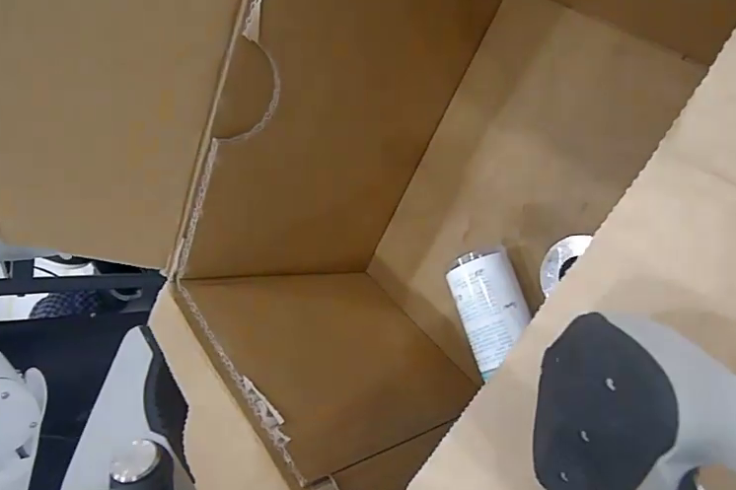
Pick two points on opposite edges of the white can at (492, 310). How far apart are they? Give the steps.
Real span ≈ 3.9 cm
Edges: (460, 323), (524, 299)
Apparent span = sqrt((524 - 460)^2 + (323 - 299)^2) = 68 px
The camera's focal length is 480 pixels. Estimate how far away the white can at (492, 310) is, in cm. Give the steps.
Depth = focal length * real span / apparent span = 480 * 3.9 / 68 = 27.5 cm
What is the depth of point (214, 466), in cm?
24.9
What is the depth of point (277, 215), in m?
0.29
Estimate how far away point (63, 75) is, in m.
0.20
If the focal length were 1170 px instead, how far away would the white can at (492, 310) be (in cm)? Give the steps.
Depth = focal length * real span / apparent span = 1170 * 3.9 / 68 = 67.1 cm
